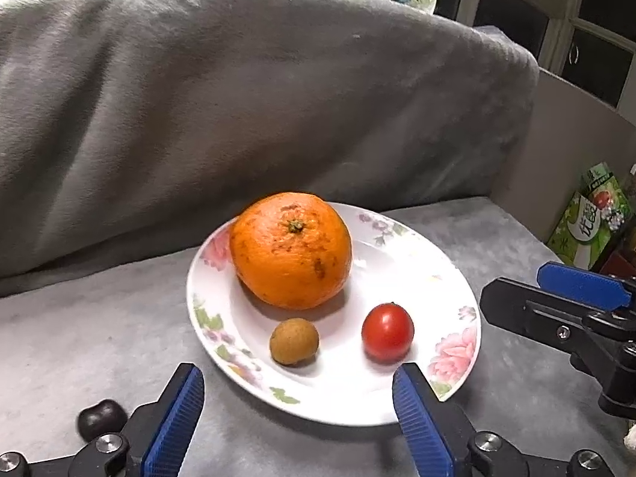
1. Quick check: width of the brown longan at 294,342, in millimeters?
around 27 millimeters
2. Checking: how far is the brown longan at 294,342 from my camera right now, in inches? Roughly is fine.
around 8 inches
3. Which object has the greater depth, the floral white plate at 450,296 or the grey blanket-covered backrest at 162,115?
the floral white plate
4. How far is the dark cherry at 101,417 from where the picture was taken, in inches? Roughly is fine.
around 6 inches
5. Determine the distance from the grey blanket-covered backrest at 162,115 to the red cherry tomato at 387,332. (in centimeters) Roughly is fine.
around 18 centimeters
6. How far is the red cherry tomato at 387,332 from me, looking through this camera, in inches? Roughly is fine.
around 8 inches
